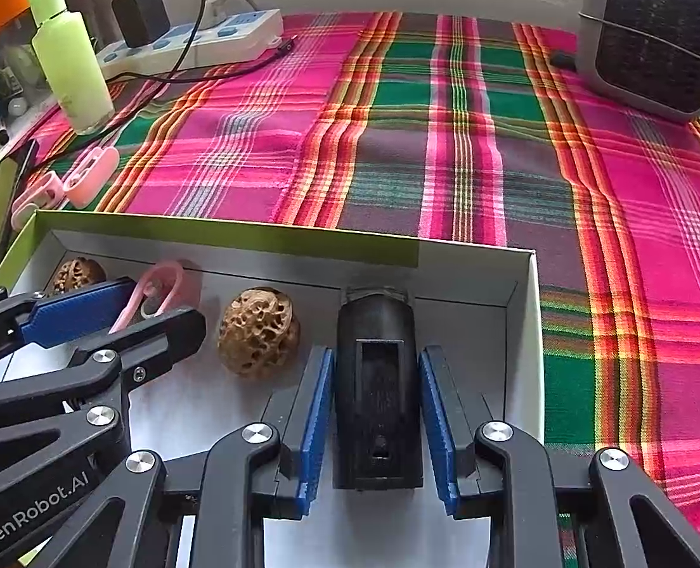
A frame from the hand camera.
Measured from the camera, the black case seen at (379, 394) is 4.2 in away.
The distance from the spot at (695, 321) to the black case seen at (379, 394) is 5.8 in.
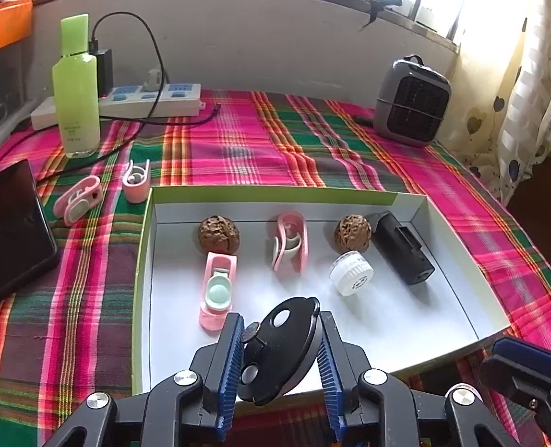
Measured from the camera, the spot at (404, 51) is 21.7 in away.
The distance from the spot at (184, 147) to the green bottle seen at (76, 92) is 5.3 in.
